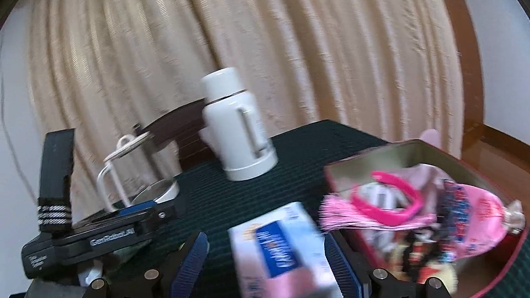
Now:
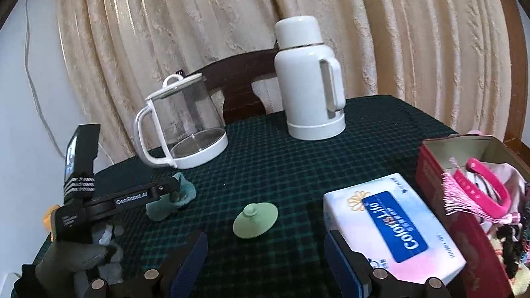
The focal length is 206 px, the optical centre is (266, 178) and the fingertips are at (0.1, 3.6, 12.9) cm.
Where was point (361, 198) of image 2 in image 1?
[254, 229]
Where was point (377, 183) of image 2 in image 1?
[272, 214]
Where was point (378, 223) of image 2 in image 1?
[262, 248]
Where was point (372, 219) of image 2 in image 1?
[257, 245]
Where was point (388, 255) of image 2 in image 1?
[264, 273]
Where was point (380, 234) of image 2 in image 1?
[263, 256]
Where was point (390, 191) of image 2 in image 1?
[281, 219]
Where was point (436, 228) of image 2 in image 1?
[315, 247]
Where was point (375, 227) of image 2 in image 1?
[258, 252]
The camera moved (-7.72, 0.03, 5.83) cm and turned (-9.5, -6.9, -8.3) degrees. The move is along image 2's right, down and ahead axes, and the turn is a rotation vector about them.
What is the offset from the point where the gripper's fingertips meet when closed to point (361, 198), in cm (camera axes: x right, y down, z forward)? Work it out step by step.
In image 1: (254, 229)
Lens distortion: too large to triangulate
Estimated depth ~ 17.2 cm
Right of the camera ~ 8.6 cm
Down from the camera ~ 1.8 cm
From the fingertips = (right, down, depth) - fingertips = (8.6, 1.8, 17.2) - (0.1, 3.6, 12.9) = (8.5, -1.8, 4.3) cm
Between the fingers? no
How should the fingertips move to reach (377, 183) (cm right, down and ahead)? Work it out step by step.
In image 1: (272, 214)
Lens distortion: too large to triangulate
Estimated depth ~ 18.0 cm
Right of the camera ~ 10.8 cm
Down from the camera ~ 0.5 cm
From the fingertips = (right, down, depth) - fingertips = (10.8, 0.5, 18.0) - (0.1, 3.6, 12.9) = (10.7, -3.1, 5.1) cm
Between the fingers? no
